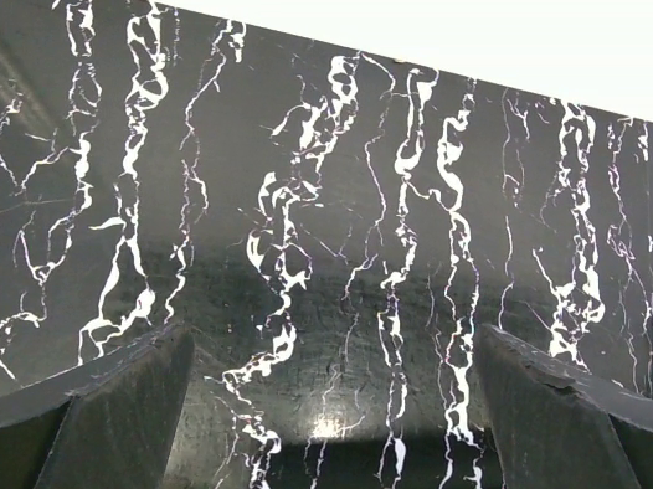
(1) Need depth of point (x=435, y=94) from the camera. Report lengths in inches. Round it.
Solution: Roughly 17 inches
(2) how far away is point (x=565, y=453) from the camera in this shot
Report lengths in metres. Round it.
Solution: Roughly 0.09 metres
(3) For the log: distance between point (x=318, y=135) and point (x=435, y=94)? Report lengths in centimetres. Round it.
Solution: Roughly 12 centimetres
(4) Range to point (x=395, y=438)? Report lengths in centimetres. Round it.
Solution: Roughly 37 centimetres
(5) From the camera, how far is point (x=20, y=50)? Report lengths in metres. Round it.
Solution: Roughly 0.37 metres
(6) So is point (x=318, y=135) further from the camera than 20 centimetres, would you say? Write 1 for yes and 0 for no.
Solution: 1
